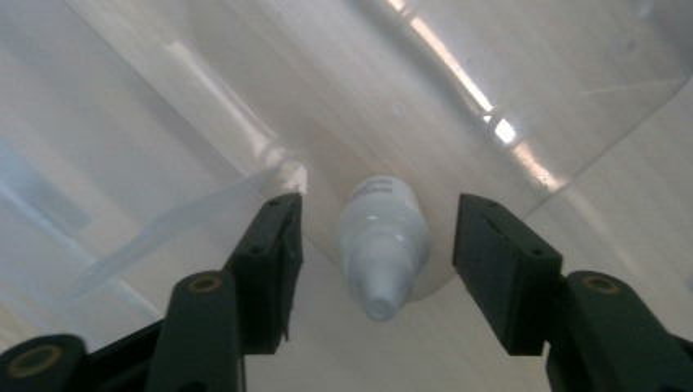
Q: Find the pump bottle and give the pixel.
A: I don't see a pump bottle.
Q: Where along the depth axis is the small white plastic dropper bottle, counting from the camera?
A: It's roughly 3.4 in from the lens.
Q: what is distance of the spot at pixel (x=134, y=108) to the camera
A: Roughly 6.2 in from the viewpoint.
Q: what depth is the spot at pixel (x=291, y=77) at
A: 5.9 in, roughly.
